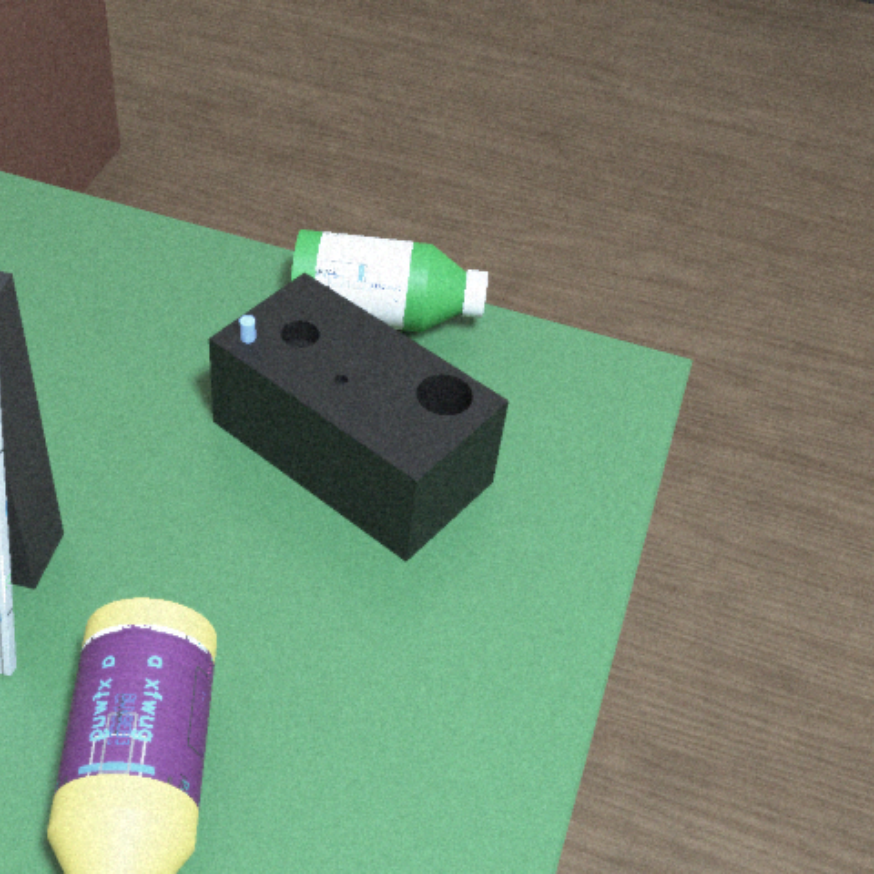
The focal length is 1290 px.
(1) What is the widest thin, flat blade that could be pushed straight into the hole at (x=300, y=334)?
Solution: 0.022 meters
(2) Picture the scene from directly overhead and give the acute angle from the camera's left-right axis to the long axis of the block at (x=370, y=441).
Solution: 39 degrees
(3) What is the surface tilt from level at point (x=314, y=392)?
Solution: 0 degrees
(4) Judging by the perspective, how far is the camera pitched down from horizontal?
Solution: 48 degrees
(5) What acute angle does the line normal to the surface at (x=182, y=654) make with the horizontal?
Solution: 52 degrees
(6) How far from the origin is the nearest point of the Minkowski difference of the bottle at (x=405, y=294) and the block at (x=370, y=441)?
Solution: 0.017 meters
